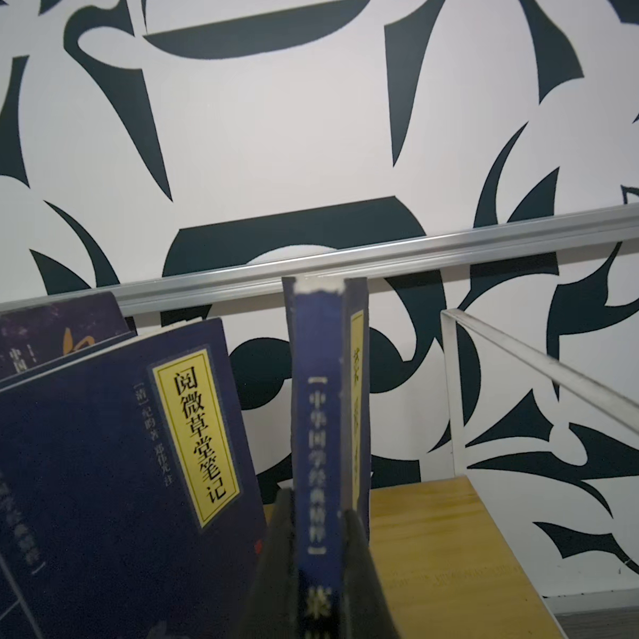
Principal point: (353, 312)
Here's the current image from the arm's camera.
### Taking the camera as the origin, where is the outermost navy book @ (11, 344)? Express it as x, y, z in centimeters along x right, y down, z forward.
(-15.3, 0.9, 17.0)

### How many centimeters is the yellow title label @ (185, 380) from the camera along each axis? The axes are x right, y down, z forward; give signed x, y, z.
(-8.3, 2.9, 19.8)

